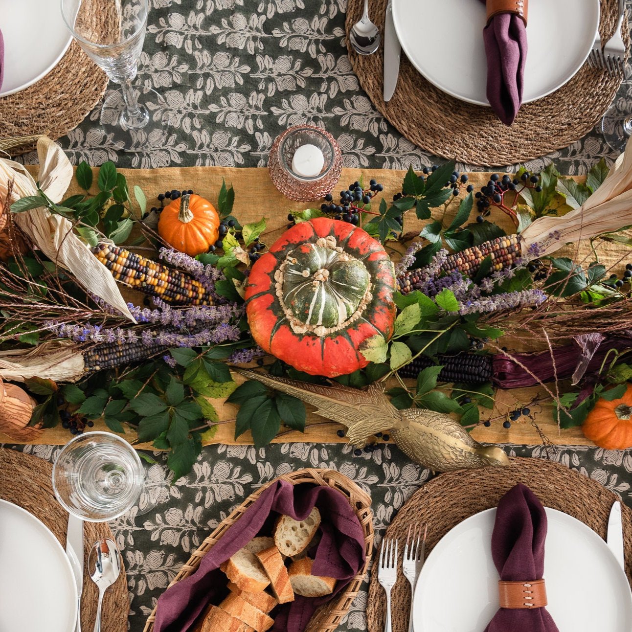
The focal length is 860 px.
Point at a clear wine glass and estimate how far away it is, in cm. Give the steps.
Position in the image: (97, 476)
Opposite edges: (52, 482), (144, 471)
Apparent size = √((144 - 52)² + (482 - 471)²) = 93 px
Real size ≈ 10.7 cm
Distance from the camera = focal length × real size / apparent size = 860 × 10.7 / 93 = 98.9 cm
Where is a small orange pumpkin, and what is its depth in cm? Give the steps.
Position in the image: (190, 224)
Opposite edges: (161, 212), (217, 237)
Apparent size = √((217 - 161)² + (237 - 212)²) = 61 px
Real size ≈ 7.3 cm
Distance from the camera = focal length × real size / apparent size = 860 × 7.3 / 61 = 102.9 cm
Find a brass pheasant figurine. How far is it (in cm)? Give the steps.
Position in the image: (401, 424)
Opposite edges: (240, 369), (507, 463)
Apparent size = √((507 - 240)² + (463 - 369)²) = 283 px
Real size ≈ 33.2 cm
Distance from the camera = focal length × real size / apparent size = 860 × 33.2 / 283 = 100.9 cm
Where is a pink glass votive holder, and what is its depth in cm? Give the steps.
Position in the image: (296, 179)
Opposite edges: (303, 125), (305, 201)
Apparent size = √((305 - 303)² + (201 - 125)²) = 76 px
Real size ≈ 9.0 cm
Distance from the camera = focal length × real size / apparent size = 860 × 9.0 / 76 = 101.8 cm
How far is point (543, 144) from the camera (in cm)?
107.1
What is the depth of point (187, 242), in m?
1.020
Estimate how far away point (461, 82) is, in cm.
104.1
